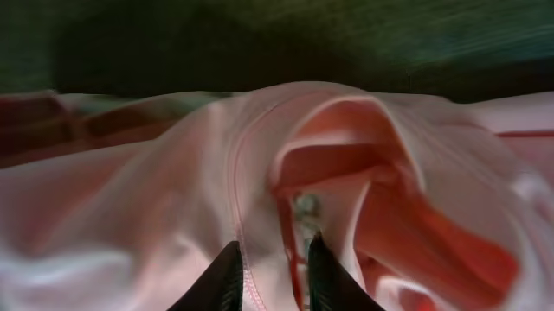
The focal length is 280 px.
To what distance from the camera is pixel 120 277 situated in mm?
103

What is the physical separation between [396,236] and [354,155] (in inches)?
1.20

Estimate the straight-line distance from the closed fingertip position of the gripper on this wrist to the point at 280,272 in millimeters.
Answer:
12

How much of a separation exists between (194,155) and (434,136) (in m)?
0.082

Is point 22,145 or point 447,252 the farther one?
point 22,145

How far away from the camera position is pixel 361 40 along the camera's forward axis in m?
0.097

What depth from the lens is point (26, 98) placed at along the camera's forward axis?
0.116m

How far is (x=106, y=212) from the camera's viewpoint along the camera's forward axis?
0.101m

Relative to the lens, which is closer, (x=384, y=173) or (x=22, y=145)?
(x=384, y=173)

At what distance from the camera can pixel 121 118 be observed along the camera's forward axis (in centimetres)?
11.2

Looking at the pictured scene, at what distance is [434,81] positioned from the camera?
10.0 centimetres

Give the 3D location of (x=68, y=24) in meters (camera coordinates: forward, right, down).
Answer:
(0.104, -0.079, -0.050)

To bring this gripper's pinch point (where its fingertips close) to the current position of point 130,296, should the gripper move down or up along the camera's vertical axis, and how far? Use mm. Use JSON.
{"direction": "down", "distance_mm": 20}

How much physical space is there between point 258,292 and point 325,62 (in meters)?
0.088

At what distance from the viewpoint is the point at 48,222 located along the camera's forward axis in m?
0.100

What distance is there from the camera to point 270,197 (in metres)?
0.099

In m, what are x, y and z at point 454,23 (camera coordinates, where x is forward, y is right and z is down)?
(0.093, 0.059, -0.044)

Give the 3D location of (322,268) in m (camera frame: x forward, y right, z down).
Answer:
(0.073, 0.012, 0.029)

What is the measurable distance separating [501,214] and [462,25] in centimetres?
6.3

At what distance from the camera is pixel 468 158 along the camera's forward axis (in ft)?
0.299

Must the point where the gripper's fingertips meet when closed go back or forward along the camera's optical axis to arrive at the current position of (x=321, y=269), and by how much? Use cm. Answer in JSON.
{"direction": "back", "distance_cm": 2.2}

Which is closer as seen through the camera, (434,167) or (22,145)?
(434,167)

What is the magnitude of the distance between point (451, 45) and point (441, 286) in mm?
82

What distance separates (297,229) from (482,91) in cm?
8.3

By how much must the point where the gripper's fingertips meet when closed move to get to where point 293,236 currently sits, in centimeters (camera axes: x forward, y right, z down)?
(0.4, 0.6, -0.5)
